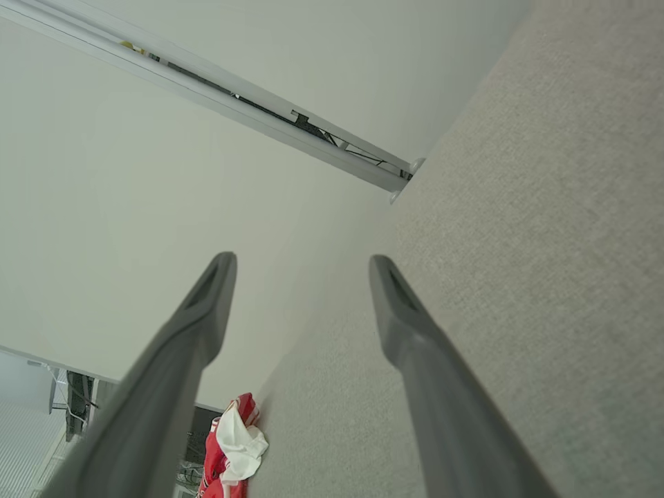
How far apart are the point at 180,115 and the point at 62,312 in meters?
0.726

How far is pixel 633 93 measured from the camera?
6.96 inches

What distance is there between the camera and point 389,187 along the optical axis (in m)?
0.712

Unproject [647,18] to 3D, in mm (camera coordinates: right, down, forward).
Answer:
(173, -126, 184)

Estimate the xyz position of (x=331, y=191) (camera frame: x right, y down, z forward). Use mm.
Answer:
(-1, -123, 714)

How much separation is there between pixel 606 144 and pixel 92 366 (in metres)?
1.358

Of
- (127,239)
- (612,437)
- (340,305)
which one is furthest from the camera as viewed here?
(127,239)

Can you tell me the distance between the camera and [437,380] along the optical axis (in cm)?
7.0

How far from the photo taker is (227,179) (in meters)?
0.695

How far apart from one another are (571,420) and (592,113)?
16.3 centimetres

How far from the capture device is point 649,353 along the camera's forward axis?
132 millimetres

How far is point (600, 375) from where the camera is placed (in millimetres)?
144

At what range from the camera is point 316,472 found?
311mm

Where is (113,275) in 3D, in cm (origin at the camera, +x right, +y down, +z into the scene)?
(-57.1, 6.9, 83.9)

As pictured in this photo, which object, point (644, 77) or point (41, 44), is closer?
point (644, 77)

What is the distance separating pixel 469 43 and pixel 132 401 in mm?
678

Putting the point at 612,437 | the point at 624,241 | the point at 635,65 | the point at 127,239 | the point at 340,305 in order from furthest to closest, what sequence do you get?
the point at 127,239, the point at 340,305, the point at 635,65, the point at 624,241, the point at 612,437

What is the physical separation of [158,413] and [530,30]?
375 millimetres

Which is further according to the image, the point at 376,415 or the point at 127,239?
the point at 127,239

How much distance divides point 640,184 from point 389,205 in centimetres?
57.9

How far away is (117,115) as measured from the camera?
0.615 m

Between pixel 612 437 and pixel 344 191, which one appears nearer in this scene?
pixel 612 437

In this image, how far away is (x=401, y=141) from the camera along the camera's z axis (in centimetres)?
66.1
